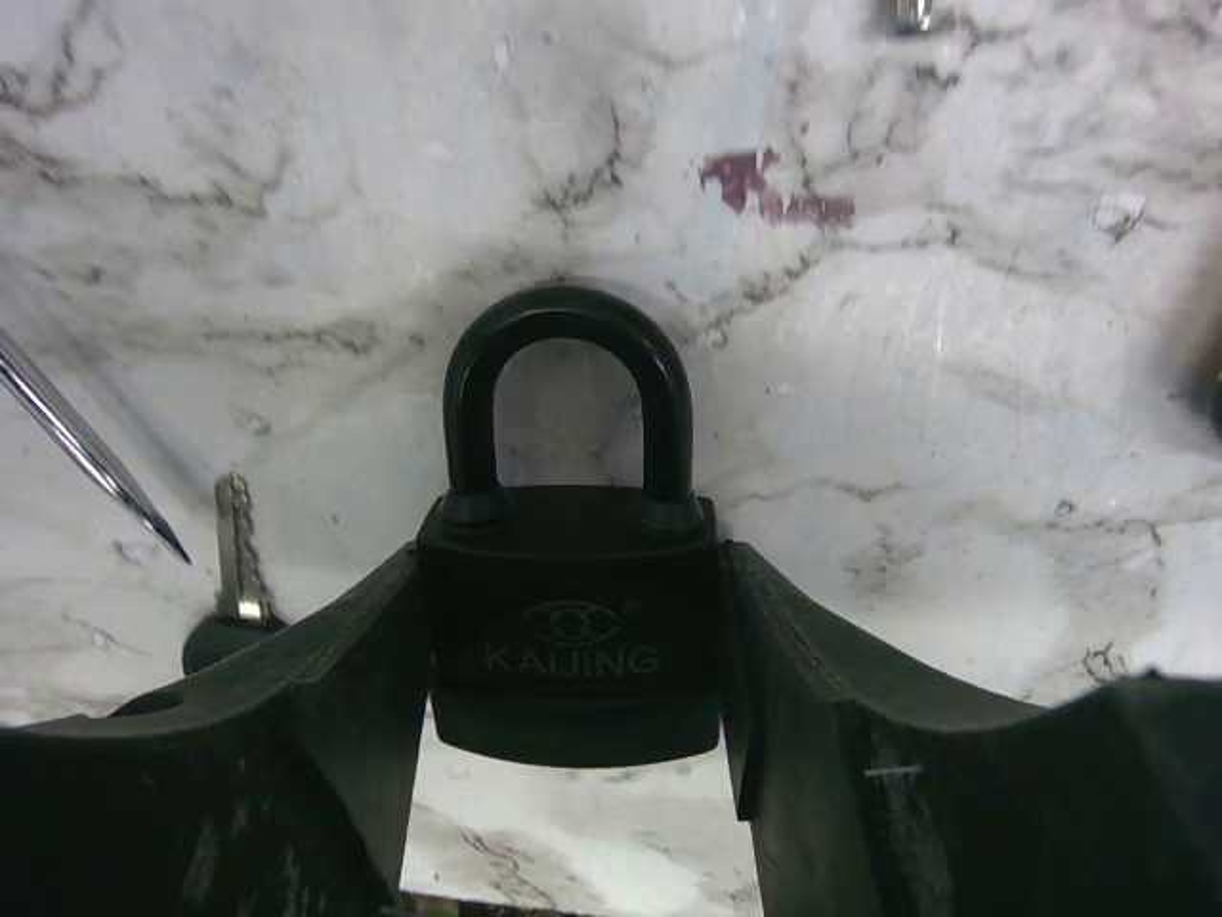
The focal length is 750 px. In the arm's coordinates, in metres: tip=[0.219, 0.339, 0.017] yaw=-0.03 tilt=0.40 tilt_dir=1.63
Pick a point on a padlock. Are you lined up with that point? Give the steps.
Padlock: at (575, 593)
Going straight down, the gripper lands at: (587, 561)
Error right in the picture ~ 0.000 m
Error up in the picture ~ 0.009 m, ignoring height (the point only appears below the landing spot because of the viewpoint)
Picture right, in the arm's axes = (cos(yaw), sin(yaw)) = (cos(-0.03), sin(-0.03)) = (1.000, -0.030)
Picture up, in the arm's axes = (-sin(yaw), cos(yaw)) = (0.030, 1.000)
Move = error right * picture right + error up * picture up = 0.000 * (1.000, -0.030) + 0.009 * (0.030, 1.000) = (0.000, 0.009) m
Target = tip + move = (0.219, 0.339) + (0.000, 0.009) = (0.219, 0.348) m
Length of the move = sqrt(0.000**2 + 0.009**2) = 0.009 m
Lined up (within 0.02 m)? 0.009 < 0.02, so yes
